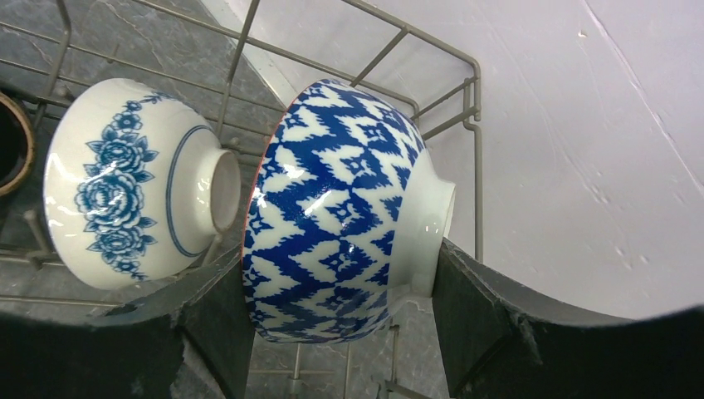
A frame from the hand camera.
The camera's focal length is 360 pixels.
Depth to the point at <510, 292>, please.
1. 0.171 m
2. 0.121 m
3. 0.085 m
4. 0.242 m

3. 0.085 m

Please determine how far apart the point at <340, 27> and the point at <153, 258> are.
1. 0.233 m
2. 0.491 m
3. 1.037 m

1. 0.233 m

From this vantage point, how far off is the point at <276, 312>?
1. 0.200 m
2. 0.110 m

2. 0.110 m

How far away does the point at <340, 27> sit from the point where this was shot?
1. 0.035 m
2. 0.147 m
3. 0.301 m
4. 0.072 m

3. 0.301 m

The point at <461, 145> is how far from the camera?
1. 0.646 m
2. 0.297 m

2. 0.297 m

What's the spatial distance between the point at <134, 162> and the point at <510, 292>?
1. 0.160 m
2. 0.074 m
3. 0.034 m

1. 0.160 m

